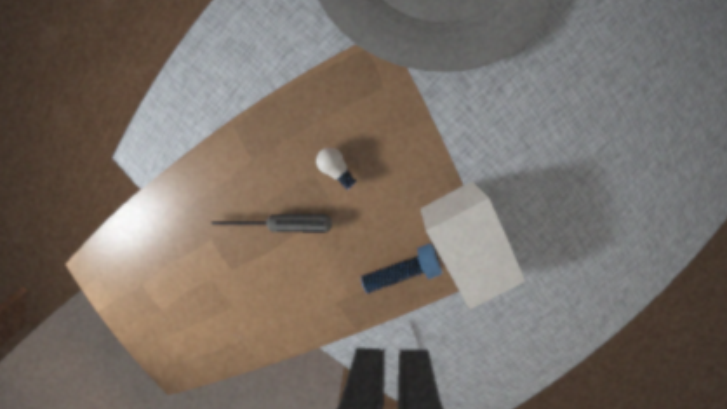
Estimate the straight-line distance from the gripper tips to the bolt at x=404, y=270. -> 20.2 centimeters.
Quick one: gripper-relative move to the bulb at x=334, y=166, all three components? -> 5.0 centimeters left, 2.5 centimeters up, 19.0 centimeters forward.
Looking down from my wrist, is the spot at pixel x=366, y=127 off to my left? (Y/N) -> Y.
Report the horizontal and vertical correction that brings the gripper in line with the spot at pixel x=538, y=79. -> 12.6 centimeters right, 10.5 centimeters up.
What 3D move, in the hand's own frame, puts the fingertips on the spot at pixel x=260, y=6? -> 11.9 centimeters left, 17.1 centimeters up, 21.2 centimeters forward.
Which way is the block at x=472, y=244 from the gripper, left or right? -> Right.
How far does the TCP still need to travel forward to reach the level of the block at x=472, y=244? -> 15.8 centimeters.
